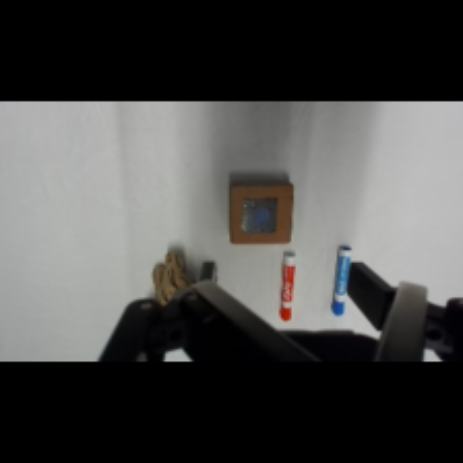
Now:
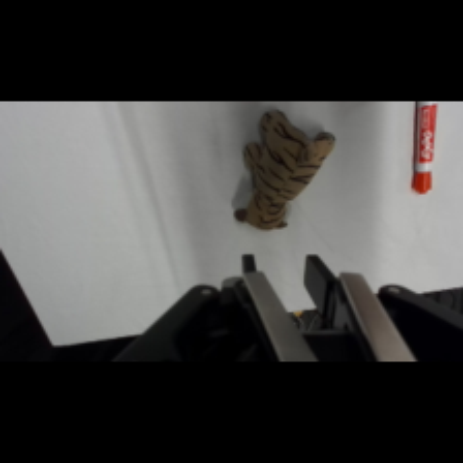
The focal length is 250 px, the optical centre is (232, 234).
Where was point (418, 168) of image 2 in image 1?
[283, 304]
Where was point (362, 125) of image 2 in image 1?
[245, 265]
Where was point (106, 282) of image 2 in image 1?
[23, 346]
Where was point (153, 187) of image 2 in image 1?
[78, 280]
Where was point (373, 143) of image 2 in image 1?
[252, 279]
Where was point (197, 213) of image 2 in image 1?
[112, 305]
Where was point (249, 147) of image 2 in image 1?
[157, 268]
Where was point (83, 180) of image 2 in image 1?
[18, 266]
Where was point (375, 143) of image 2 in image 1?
[254, 279]
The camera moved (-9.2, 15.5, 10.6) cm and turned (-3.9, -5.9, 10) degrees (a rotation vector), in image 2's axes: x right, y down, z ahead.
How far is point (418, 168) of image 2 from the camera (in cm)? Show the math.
Match in image 1: (283, 304)
Lens distortion: small
With the camera's turn undone = (283, 304) rotated by (3.9, 5.9, -10) degrees = (320, 276)
Disparity in y = 276 - 168 = 108 px
Pixels from centre = 276 - 234 = 42 px
Depth = (focal length * move down - pixels from centre * move ahead) / disparity = (250 * 15.5 - 42 * 10.6) / 108 = (3875 - 445.2) / 108 = 3429.8 / 108 = 31.8 cm
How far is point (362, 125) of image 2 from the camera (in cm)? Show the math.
Match in image 1: (245, 265)
Lens distortion: small
With the camera's turn undone = (245, 265) rotated by (3.9, 5.9, -10) degrees = (275, 243)
Disparity in y = 243 - 125 = 118 px
Pixels from centre = 243 - 234 = 9 px
Depth = (focal length * move down - pixels from centre * move ahead) / disparity = (250 * 15.5 - 9 * 10.6) / 118 = (3875 - 95.4) / 118 = 3779.6 / 118 = 32.0 cm
